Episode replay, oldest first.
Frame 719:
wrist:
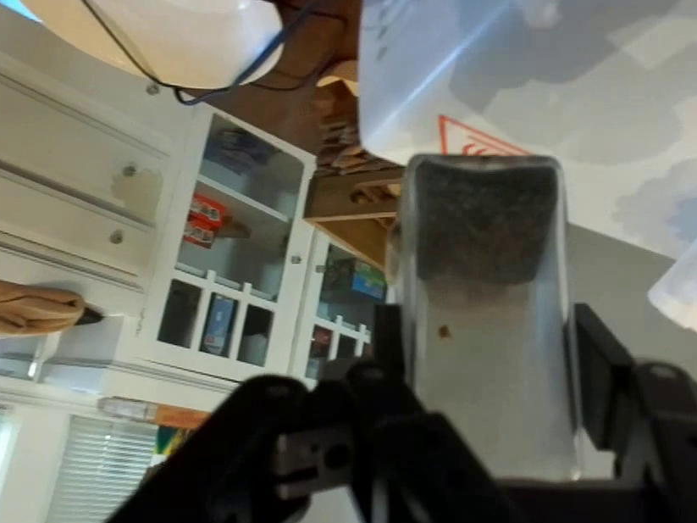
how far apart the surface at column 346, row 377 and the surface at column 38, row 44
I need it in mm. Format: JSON {"value_mm": 1674}
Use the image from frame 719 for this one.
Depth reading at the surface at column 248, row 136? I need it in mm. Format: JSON {"value_mm": 2130}
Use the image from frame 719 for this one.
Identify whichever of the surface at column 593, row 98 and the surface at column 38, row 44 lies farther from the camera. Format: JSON {"value": "surface at column 38, row 44"}
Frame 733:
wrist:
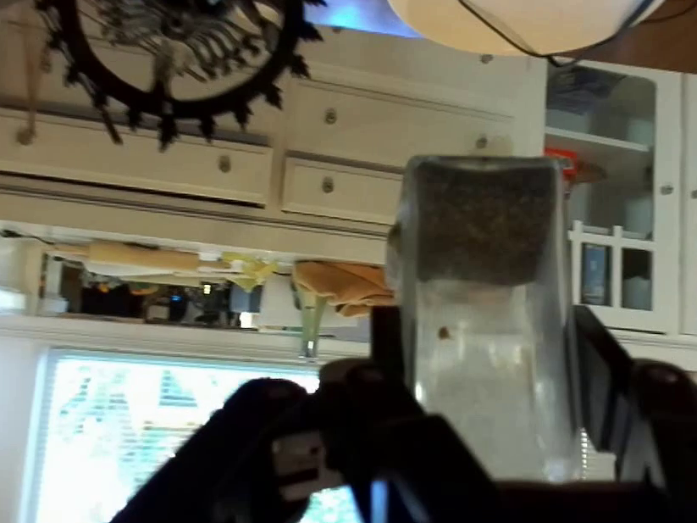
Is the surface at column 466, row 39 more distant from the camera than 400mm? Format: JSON {"value": true}
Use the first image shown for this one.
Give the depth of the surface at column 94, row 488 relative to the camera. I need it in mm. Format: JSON {"value_mm": 1924}
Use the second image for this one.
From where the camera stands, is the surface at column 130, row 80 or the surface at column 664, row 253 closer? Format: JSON {"value": "surface at column 130, row 80"}
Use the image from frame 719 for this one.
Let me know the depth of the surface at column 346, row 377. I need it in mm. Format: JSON {"value_mm": 124}
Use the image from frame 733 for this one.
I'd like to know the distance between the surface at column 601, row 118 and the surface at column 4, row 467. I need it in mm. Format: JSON {"value_mm": 2102}
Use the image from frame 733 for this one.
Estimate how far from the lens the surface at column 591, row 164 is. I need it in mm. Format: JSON {"value_mm": 1988}
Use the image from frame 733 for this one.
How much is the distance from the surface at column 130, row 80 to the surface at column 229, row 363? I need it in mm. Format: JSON {"value_mm": 1692}
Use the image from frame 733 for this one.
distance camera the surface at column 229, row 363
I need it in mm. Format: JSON {"value_mm": 1947}
